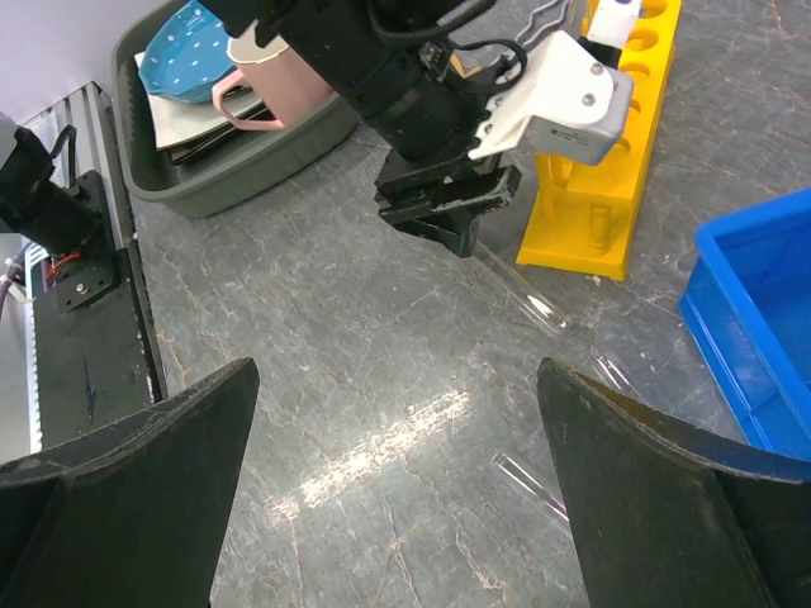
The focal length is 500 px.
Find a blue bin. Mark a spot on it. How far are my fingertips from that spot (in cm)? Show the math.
Where the fingertips would meet: at (396, 374), depth: about 14.9 cm
Blue bin: at (744, 304), depth: about 24.3 cm
Forward = object depth - fingertip depth = 24.3 - 14.9 = 9.4 cm
Right of the fingertips: about 17.1 cm
Down from the fingertips: about -2.1 cm
Distance = sqrt(forward^2 + right^2 + down^2) = sqrt(9.4^2 + 17.1^2 + (-2.1)^2) = 19.6 cm
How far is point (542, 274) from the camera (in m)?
0.376
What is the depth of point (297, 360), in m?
0.407
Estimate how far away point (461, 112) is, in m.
0.271
